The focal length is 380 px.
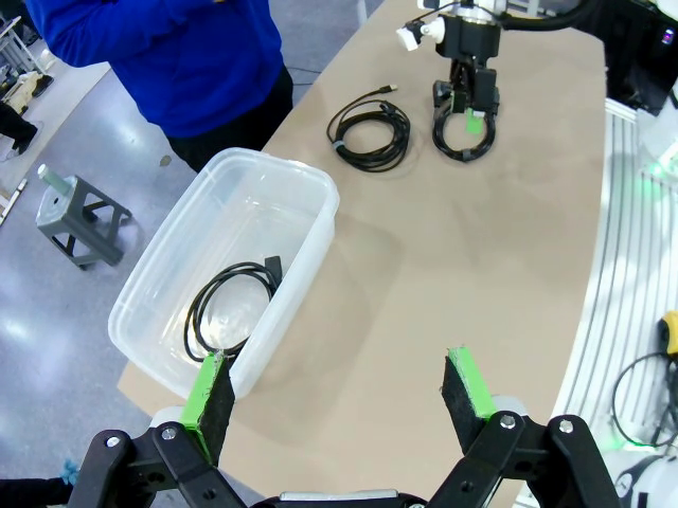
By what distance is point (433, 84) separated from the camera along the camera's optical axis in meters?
0.661

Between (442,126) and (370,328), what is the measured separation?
0.383 meters

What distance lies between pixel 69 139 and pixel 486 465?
10.615ft

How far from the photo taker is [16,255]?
1.954m

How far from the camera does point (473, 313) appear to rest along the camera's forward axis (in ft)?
1.646

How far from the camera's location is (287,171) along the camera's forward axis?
0.517 metres

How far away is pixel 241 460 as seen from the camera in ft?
1.514

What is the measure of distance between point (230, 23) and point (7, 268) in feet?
8.083

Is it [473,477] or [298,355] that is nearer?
[473,477]

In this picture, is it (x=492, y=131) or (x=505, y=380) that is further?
(x=492, y=131)

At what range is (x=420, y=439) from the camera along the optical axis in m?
0.443

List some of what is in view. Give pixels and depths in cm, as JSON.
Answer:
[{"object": "tub", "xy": [319, 191], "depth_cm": 51.5}]

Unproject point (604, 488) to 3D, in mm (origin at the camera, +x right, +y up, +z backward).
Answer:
(63, -54, -63)

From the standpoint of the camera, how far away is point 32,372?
1.578 meters

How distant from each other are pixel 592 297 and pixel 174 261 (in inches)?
28.88

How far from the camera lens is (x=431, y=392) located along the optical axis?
0.467 meters

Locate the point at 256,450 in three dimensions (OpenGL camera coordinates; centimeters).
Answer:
(-10.8, -25.2, -46.6)

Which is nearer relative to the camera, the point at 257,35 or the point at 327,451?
the point at 327,451
